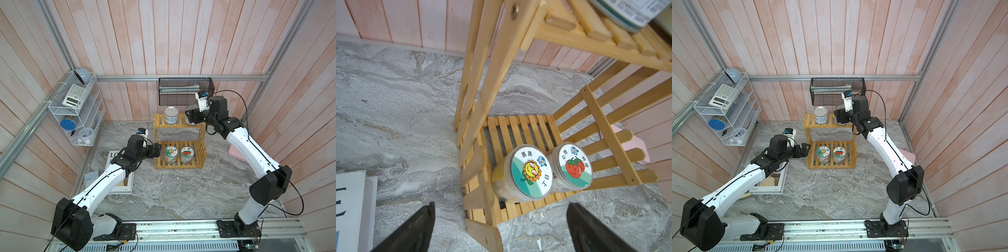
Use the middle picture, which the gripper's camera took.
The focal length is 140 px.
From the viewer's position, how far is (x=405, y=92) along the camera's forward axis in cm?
31.3

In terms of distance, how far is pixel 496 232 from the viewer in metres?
0.117

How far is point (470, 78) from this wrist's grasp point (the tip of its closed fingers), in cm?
12.6

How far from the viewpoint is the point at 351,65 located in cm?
29.6

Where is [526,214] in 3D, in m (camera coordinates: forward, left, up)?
(0.296, -0.046, -0.175)

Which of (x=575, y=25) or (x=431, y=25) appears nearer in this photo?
(x=575, y=25)

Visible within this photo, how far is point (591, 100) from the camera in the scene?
12.49 inches

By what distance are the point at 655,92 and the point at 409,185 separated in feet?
1.425

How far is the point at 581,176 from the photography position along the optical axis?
0.255m

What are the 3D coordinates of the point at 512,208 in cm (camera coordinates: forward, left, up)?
(27.1, -1.6, -15.0)

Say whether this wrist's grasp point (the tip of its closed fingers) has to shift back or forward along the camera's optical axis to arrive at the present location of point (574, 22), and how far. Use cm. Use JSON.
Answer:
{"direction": "back", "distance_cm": 2.0}

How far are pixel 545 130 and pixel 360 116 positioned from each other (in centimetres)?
40.7

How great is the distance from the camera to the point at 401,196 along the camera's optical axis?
23.2cm

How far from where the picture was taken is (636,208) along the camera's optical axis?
426 millimetres

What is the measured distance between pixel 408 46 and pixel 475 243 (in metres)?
0.457

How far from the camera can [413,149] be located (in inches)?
10.62

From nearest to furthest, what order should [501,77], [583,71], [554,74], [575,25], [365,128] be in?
[575,25]
[501,77]
[365,128]
[554,74]
[583,71]

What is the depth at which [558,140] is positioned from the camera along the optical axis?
15.37 inches

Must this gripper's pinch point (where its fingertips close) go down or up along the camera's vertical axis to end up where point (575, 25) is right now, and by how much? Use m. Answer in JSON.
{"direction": "up", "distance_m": 0.101}

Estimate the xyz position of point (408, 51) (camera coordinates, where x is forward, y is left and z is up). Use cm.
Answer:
(36.4, 24.8, 18.1)

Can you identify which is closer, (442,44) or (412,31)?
(412,31)

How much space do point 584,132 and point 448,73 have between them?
37.0 cm

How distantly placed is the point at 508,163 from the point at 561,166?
0.100 metres

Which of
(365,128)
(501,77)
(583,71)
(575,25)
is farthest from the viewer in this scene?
(583,71)

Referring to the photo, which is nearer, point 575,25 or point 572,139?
point 575,25

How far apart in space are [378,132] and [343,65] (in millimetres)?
168

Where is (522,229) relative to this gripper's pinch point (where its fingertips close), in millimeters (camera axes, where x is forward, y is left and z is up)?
(187, -39, -142)
